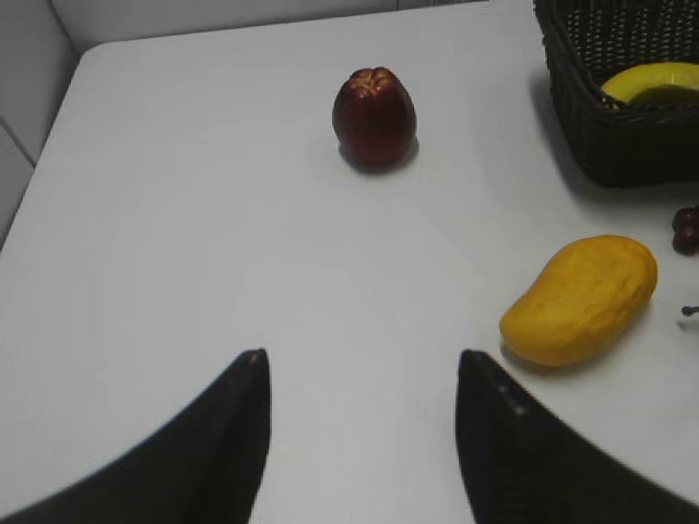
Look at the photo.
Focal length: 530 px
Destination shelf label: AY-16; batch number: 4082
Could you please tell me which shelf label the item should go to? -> Shelf AY-16
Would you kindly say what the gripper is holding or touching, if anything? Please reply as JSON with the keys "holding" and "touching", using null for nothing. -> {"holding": null, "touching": null}
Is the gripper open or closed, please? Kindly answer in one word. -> Open
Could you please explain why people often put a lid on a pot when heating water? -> A lid keeps the heat in, so the water warms up faster.
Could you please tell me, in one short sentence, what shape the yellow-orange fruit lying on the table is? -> It is a rounded, elongated oval.
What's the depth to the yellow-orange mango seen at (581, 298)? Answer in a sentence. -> The range from the camera to the yellow-orange mango seen at (581, 298) is 0.346 m.
